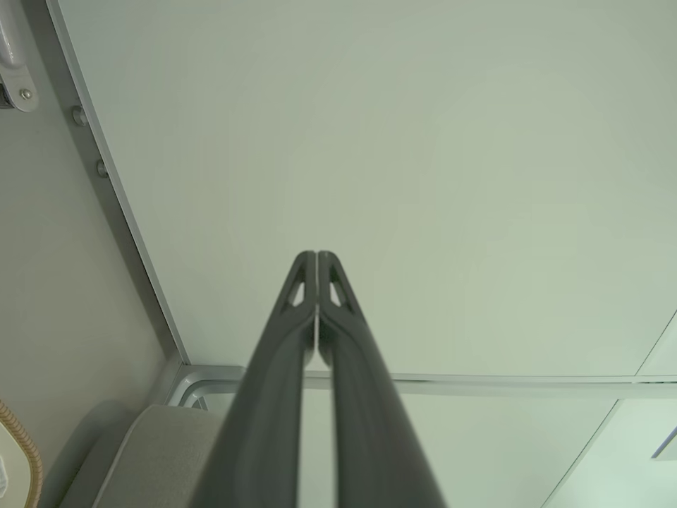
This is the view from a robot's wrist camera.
Is the camera closer to the point at [515, 398] than to the point at [27, 334]? Write 1 for yes and 0 for no. 0
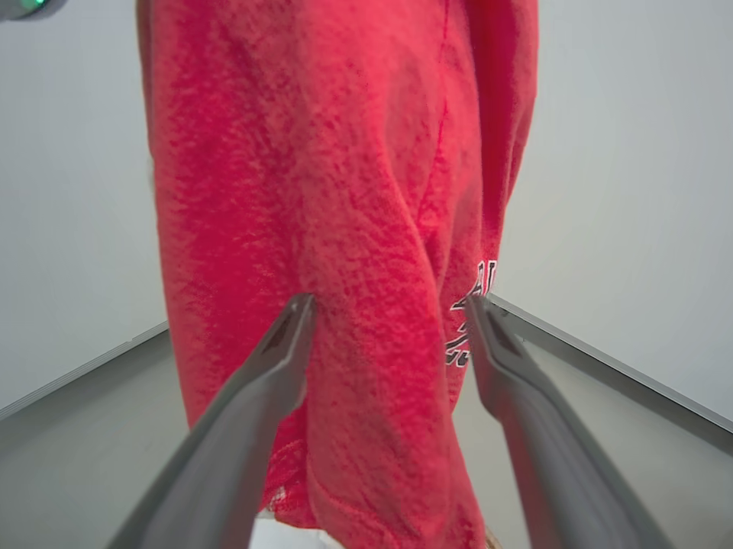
Is the camera closer to the point at [673, 69] than to the point at [124, 292]? Write 1 for yes and 0 for no. 1
